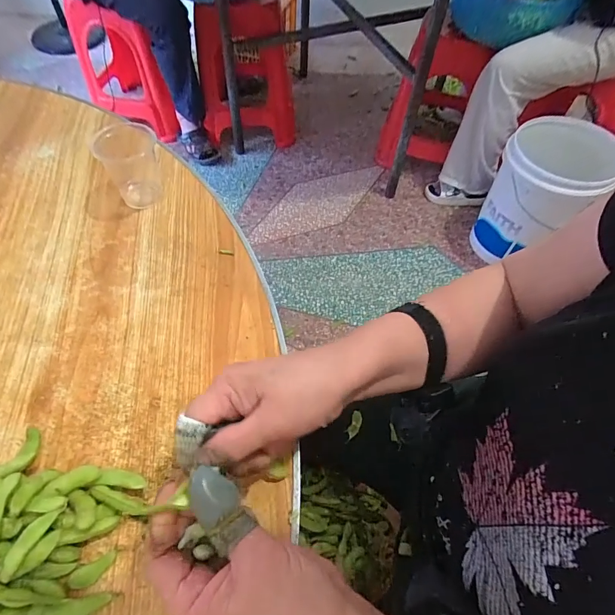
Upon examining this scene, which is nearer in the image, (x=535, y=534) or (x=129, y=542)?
(x=535, y=534)

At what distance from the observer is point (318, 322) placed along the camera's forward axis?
120.6 centimetres

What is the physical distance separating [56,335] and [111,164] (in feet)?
0.582

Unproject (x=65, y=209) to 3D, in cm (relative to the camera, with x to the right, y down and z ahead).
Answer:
(-27.1, -10.6, 43.9)

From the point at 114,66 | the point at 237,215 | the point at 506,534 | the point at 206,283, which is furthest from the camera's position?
the point at 114,66

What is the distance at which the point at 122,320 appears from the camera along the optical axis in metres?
0.360

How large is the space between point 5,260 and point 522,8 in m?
1.413

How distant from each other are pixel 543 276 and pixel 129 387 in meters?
0.345

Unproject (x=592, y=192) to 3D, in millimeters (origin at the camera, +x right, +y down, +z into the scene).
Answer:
(717, -281, 1068)

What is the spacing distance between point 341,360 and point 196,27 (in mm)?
1507

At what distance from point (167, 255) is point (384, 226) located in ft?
3.699

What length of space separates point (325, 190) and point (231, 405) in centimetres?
136.5

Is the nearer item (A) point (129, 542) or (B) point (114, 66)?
(A) point (129, 542)

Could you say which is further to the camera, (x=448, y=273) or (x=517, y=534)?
(x=448, y=273)

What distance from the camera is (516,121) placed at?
4.200 ft

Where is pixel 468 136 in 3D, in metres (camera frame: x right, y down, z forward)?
(0.515, -0.541, 1.362)

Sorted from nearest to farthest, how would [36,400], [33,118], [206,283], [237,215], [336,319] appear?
[36,400] < [206,283] < [33,118] < [336,319] < [237,215]

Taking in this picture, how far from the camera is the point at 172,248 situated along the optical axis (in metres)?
0.415

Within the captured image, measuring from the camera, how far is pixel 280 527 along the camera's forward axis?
0.872 feet

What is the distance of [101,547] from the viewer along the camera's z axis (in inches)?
9.90

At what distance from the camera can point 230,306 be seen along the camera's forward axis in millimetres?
376

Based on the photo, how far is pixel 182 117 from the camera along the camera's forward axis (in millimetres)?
1547

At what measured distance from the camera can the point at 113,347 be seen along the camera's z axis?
13.52 inches
